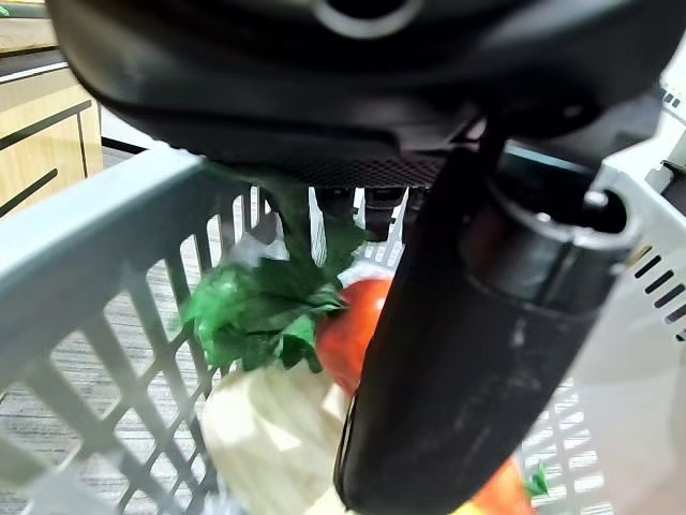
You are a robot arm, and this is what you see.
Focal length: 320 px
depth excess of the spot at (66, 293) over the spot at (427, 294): 3.7 centimeters
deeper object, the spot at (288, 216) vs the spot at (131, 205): the spot at (288, 216)
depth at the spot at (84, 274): 9.8 centimeters
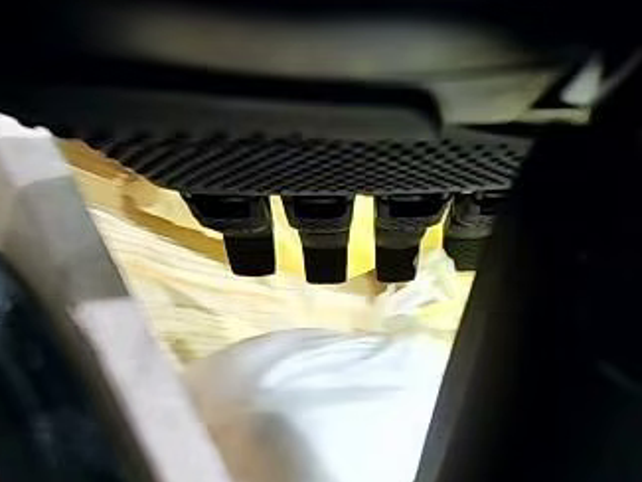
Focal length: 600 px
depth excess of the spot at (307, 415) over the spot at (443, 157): 9.2 centimeters
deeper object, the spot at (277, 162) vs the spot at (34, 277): the spot at (34, 277)
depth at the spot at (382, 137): 6.5 centimeters
